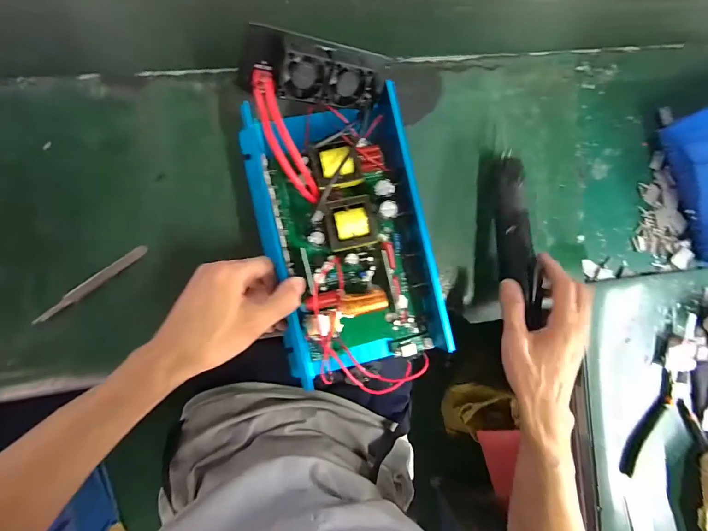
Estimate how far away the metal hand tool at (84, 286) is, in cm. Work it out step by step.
Edge pixels: (33, 324), (147, 246)
Actual size across the line of sight ≈ 13.8 cm
Size in the image = √((147 - 33)² + (324 - 246)²) = 138 px
Focal length ≈ 350 px
Distance from the camera = focal length × actual size / size in the image = 350 × 13.8 / 138 = 35.0 cm
